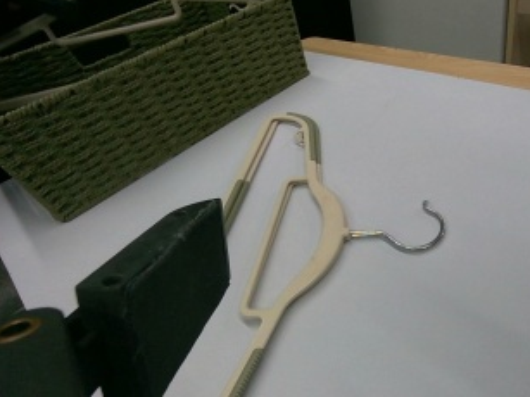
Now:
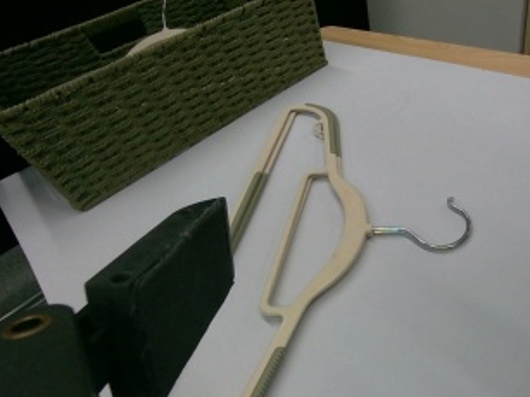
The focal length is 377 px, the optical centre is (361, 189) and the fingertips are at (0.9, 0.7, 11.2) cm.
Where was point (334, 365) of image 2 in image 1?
[311, 365]
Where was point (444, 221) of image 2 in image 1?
[419, 224]
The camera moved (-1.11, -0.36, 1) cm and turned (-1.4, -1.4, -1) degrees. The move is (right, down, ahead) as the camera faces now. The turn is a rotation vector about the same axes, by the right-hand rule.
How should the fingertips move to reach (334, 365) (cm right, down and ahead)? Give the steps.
Same point in image 1: (311, 365)
Lens distortion: small
Corrected for the turn = (311, 365) rotated by (1.4, 1.4, 1) degrees = (318, 353)
Parallax in x = 318 - 334 = -16 px
Pixels from centre = 318 - 361 = -43 px
Depth = (focal length * move right - pixels from centre * move ahead) / parallax = (377 * (-1.11) - (-43) * 1) / (-16) = (-418.47 - (-43)) / (-16) = -375.47 / (-16) = 23.5 cm
Right of the camera = (x - centre x) * depth / focal length = (334 - 361) * 23.5 / 377 = -1.7 cm
Down from the camera = (y - centre y) * depth / focal length = (365 - 189) * 23.5 / 377 = 11.0 cm
From the fingertips = (right, down, depth) - fingertips = (-1.7, 11.0, 23.5) - (0.9, 0.7, 11.2) = (-2.6, 10.3, 12.3) cm
Between the fingers? no
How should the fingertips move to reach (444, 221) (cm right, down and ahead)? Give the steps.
Same point in image 1: (419, 224)
Lens distortion: small
Corrected for the turn = (419, 224) rotated by (1.4, 1.4, 1) degrees = (428, 216)
Parallax in x = 428 - 444 = -16 px
Pixels from centre = 428 - 361 = 67 px
Depth = (focal length * move right - pixels from centre * move ahead) / parallax = (377 * (-1.11) - 67 * 1) / (-16) = (-418.47 - 67) / (-16) = -485.47 / (-16) = 30.3 cm
Right of the camera = (x - centre x) * depth / focal length = (444 - 361) * 30.3 / 377 = 6.7 cm
Down from the camera = (y - centre y) * depth / focal length = (221 - 189) * 30.3 / 377 = 2.6 cm
From the fingertips = (right, down, depth) - fingertips = (6.7, 2.6, 30.3) - (0.9, 0.7, 11.2) = (5.8, 1.9, 19.1) cm
Between the fingers? no
